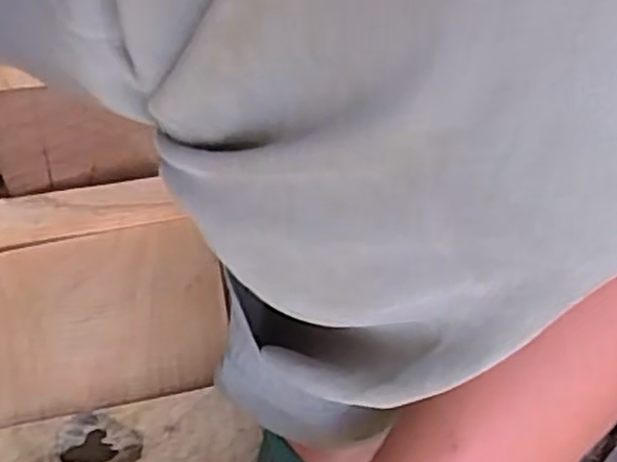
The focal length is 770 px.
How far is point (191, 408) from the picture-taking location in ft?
1.652

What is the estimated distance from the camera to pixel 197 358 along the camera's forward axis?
529mm

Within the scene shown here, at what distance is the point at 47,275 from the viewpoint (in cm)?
54.9

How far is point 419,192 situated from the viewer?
123 mm

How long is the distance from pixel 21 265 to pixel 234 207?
42.3 cm

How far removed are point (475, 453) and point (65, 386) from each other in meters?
0.330

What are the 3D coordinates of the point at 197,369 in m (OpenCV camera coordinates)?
(-0.075, 0.095, 0.525)

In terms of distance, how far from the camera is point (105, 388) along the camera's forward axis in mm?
521

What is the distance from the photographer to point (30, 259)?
552 millimetres

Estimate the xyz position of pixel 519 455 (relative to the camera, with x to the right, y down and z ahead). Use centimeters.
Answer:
(7.9, 8.4, 28.2)

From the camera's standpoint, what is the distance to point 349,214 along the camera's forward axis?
0.477ft

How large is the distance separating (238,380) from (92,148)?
0.289 m

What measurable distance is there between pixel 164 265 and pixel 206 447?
5.39 inches

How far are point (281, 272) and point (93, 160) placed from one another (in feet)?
1.386

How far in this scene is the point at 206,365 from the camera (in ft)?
1.729

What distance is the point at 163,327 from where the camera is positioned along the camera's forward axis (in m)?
0.538

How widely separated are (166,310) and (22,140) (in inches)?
6.66

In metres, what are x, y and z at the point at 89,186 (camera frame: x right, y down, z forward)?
(-0.153, -0.030, 0.553)
